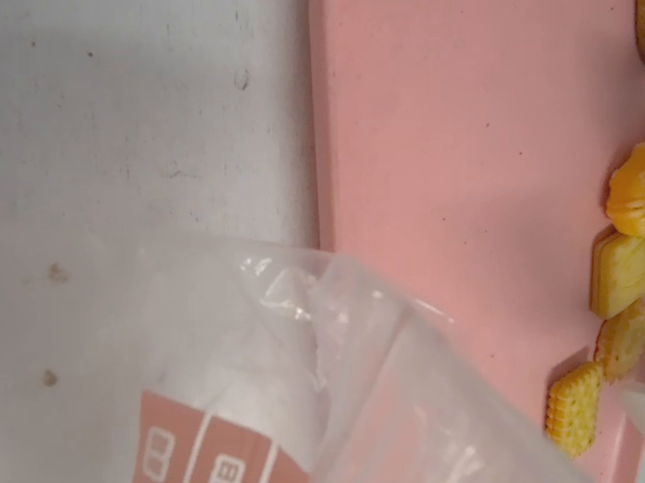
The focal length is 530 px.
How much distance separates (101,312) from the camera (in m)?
0.124

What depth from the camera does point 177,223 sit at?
0.133 metres

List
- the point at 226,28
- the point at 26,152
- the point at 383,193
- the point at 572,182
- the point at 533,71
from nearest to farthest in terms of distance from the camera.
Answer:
the point at 26,152
the point at 226,28
the point at 383,193
the point at 533,71
the point at 572,182

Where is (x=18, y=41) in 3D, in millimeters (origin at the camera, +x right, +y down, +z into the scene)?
(-62, -38, 105)

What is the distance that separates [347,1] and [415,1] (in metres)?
0.025

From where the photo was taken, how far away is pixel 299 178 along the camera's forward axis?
0.154m

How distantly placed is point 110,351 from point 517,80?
0.162 metres

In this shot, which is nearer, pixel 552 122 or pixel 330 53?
pixel 330 53

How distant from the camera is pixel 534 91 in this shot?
20.9 cm

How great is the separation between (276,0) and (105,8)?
4.5cm

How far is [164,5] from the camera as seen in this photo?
0.402 ft

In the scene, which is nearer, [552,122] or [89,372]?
[89,372]

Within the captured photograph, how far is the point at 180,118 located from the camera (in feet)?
0.423

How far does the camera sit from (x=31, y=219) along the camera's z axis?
0.111 m

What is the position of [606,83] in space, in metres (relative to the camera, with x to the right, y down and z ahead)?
(0.111, -0.058, 0.237)

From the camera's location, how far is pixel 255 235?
148 millimetres

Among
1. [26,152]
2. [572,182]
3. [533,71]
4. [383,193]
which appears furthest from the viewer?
[572,182]

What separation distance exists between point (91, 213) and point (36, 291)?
0.84 inches

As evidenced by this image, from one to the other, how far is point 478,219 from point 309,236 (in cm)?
7.4

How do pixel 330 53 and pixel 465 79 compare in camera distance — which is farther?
pixel 465 79

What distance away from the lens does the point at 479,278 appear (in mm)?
211

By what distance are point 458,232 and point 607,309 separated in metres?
0.114

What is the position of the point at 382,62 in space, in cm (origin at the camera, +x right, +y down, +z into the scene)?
(1.6, -4.7, 16.3)
